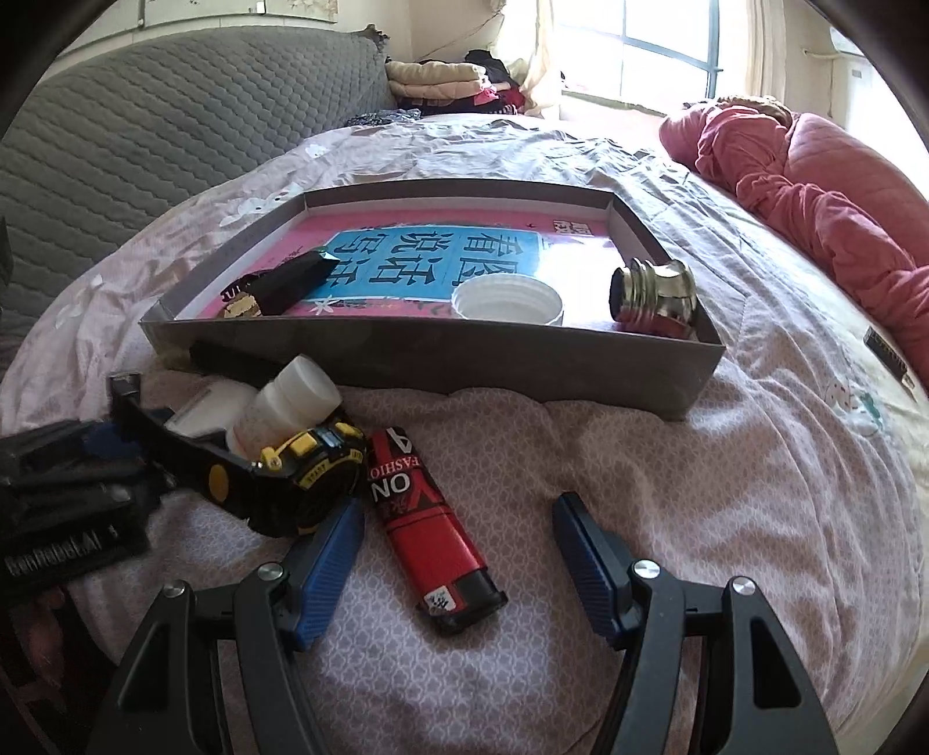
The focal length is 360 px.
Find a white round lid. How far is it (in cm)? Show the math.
Position in the image: (507, 302)
Edge pixels: (453, 293), (563, 302)
Size in the image = √((563 - 453)² + (302 - 293)²) = 110 px
Physical size ≈ 4.9 cm
Depth = focal length · physical size / size in the image = 360 · 4.9 / 110 = 16.0 cm
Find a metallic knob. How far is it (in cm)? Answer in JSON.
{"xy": [652, 296], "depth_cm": 13.5}
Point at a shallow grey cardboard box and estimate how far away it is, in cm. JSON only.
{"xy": [522, 362], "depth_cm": 12.8}
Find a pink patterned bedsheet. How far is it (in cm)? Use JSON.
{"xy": [667, 494], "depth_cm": 11.0}
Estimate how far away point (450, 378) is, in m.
0.140
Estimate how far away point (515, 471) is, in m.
0.125
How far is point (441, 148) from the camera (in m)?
0.527
